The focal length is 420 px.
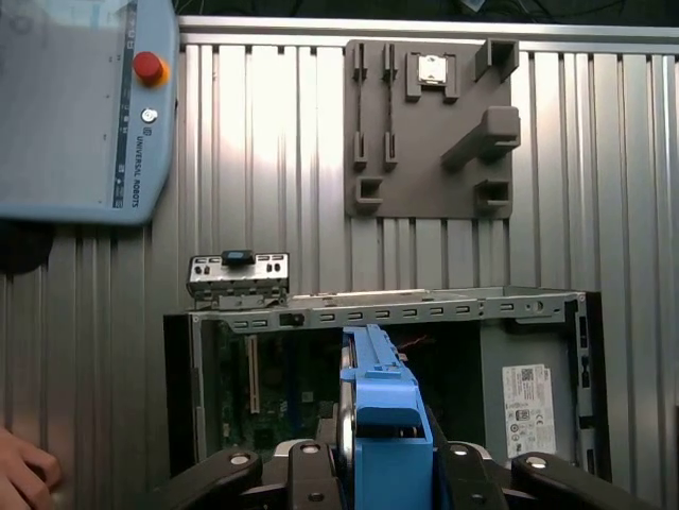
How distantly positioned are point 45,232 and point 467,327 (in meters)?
0.48

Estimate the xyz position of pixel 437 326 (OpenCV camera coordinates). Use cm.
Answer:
(11.0, 7.4, 46.9)

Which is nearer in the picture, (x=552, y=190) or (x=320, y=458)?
(x=320, y=458)

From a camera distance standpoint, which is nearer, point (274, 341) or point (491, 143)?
point (491, 143)

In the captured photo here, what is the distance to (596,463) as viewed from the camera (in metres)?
0.35

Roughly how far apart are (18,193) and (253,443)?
381 mm

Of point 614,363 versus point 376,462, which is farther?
point 614,363

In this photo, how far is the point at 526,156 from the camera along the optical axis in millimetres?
526

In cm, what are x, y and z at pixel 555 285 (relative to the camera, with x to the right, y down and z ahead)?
(27.0, 3.1, 52.2)

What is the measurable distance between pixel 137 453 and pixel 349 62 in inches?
20.82

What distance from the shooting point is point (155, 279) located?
19.46 inches

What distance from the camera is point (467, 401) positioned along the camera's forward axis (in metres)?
0.39

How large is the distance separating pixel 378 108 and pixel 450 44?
12.3 centimetres

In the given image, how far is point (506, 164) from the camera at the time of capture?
0.52 meters

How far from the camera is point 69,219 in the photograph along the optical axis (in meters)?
0.46

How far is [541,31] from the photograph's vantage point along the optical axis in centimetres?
53.2

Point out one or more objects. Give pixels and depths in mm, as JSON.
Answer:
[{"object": "teach pendant", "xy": [74, 106], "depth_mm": 467}, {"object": "grey fixture plate", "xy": [430, 128], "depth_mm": 512}, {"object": "disk", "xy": [382, 415], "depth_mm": 114}]

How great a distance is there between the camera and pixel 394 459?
0.362 feet
